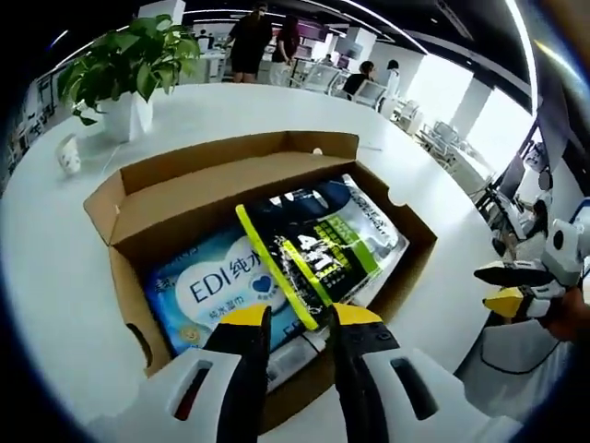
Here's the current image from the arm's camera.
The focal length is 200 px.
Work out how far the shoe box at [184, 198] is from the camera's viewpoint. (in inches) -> approx. 6 in
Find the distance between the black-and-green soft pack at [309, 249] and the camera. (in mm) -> approx. 164 mm
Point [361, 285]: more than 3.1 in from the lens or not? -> yes
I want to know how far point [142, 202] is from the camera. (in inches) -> approx. 6 in
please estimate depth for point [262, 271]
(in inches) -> approx. 6 in
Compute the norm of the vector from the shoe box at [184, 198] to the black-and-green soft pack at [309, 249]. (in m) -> approx. 0.12 m
